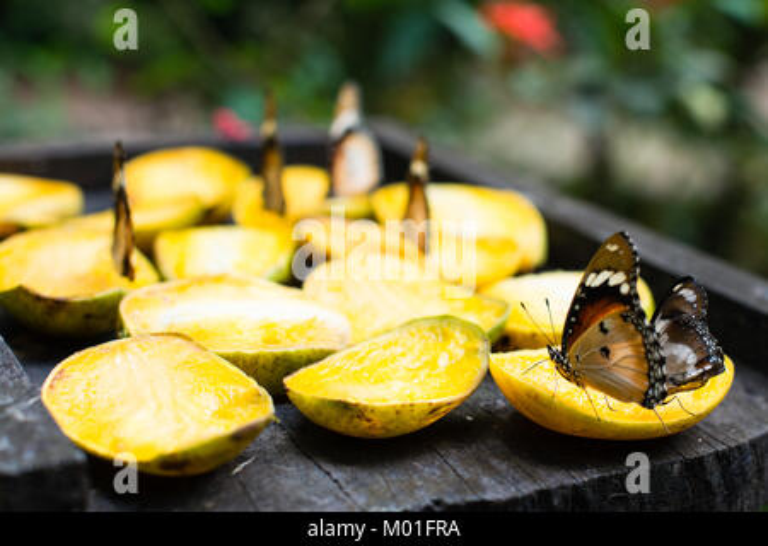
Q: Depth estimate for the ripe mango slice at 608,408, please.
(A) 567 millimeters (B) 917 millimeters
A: A
